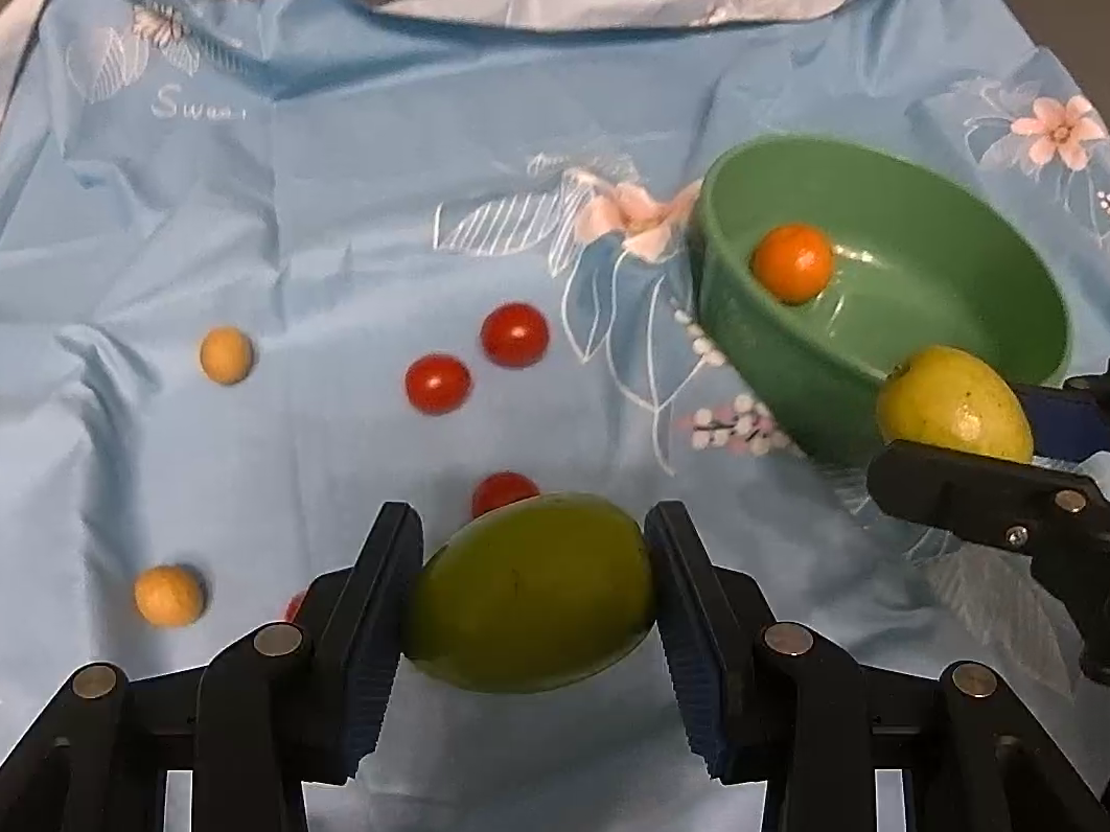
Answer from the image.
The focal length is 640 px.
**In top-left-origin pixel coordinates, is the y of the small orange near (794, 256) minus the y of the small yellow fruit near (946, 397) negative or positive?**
Negative.

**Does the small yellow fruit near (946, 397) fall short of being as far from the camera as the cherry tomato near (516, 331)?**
Yes.

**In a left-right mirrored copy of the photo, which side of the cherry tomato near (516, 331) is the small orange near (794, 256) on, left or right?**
Left.

